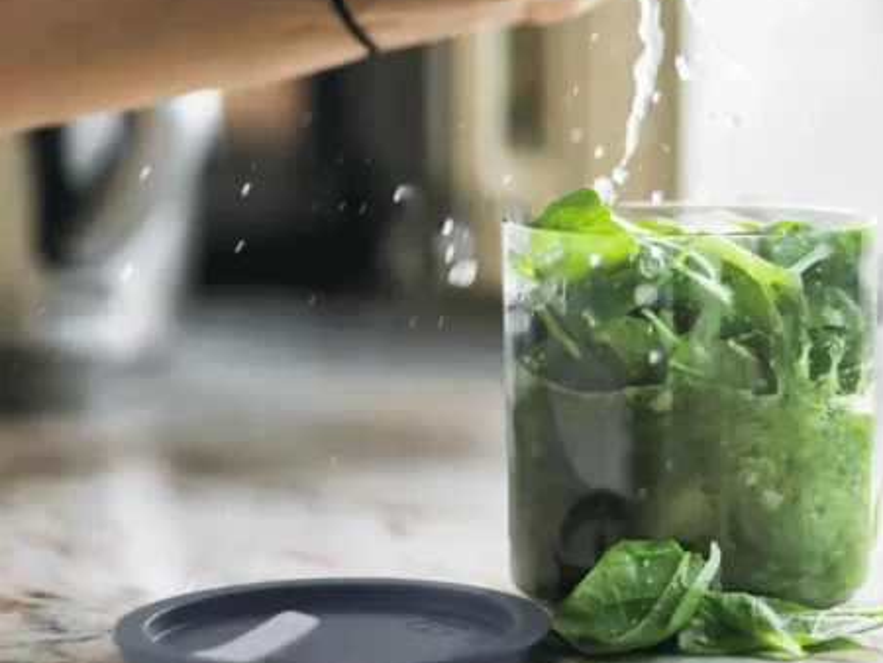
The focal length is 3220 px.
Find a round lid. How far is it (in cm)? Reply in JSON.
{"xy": [328, 638], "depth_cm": 99.2}
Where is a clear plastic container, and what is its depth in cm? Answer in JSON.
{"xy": [693, 393], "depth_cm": 99.8}
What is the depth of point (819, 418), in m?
1.01
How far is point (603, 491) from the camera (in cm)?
100.5
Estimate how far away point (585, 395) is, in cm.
100.6
